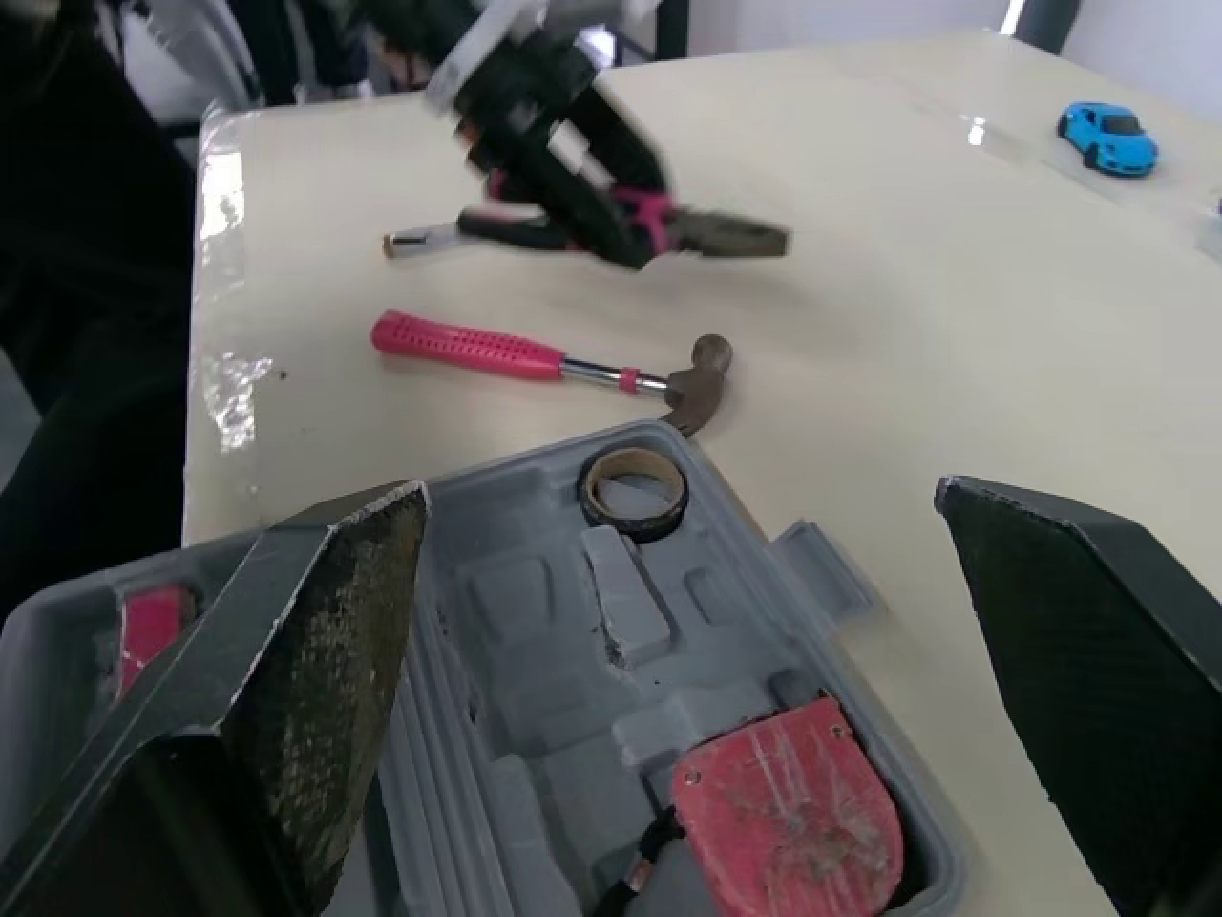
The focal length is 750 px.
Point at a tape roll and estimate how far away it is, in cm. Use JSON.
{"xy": [617, 463], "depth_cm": 30.7}
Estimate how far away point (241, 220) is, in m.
0.498
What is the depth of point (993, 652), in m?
0.089
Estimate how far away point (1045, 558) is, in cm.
7.7
